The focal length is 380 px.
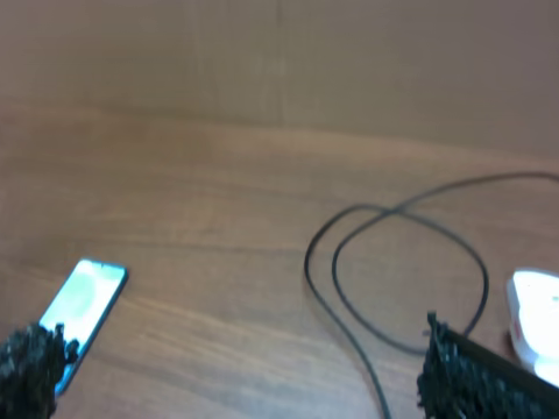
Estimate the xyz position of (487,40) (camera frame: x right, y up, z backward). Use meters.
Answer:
(0.271, 0.222, -0.516)

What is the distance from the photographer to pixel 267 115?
678mm

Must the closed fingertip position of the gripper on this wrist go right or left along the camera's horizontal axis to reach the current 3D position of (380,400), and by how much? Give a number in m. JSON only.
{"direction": "right", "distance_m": 0.104}

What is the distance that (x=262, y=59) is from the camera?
0.605 m

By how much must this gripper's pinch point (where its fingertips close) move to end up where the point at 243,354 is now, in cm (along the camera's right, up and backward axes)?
(-3.0, -12.1, -30.9)

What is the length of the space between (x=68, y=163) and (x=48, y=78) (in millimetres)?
237

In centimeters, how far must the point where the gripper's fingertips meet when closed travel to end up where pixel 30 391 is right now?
4.9

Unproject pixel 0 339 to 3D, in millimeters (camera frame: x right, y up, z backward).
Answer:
(-329, -154, -416)

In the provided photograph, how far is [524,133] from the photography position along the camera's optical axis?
59.3 centimetres

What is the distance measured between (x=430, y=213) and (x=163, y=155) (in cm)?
43.0

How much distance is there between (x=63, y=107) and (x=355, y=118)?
1.976 ft

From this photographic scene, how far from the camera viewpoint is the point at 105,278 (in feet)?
1.515

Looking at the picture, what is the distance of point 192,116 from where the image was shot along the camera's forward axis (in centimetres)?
71.6

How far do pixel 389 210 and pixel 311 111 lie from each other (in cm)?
22.5

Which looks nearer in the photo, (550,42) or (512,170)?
(550,42)

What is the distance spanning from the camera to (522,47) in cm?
51.2

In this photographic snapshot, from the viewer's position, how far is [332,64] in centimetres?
58.5

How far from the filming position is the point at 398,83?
58.3cm

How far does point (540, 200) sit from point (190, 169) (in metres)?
0.509

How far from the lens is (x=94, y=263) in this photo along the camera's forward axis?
0.478m

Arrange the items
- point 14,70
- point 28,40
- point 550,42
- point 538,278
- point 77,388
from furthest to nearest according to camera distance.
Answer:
point 14,70, point 28,40, point 550,42, point 538,278, point 77,388

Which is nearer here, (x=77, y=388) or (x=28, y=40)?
(x=77, y=388)

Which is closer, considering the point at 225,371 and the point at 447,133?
the point at 225,371

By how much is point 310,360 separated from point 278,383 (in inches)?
1.60

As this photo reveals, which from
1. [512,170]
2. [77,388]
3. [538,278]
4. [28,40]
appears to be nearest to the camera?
[77,388]

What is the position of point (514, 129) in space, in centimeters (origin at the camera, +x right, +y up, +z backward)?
(34.9, 12.0, -59.2)

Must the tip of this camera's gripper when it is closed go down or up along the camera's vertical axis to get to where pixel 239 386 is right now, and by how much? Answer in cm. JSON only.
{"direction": "down", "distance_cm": 14.6}
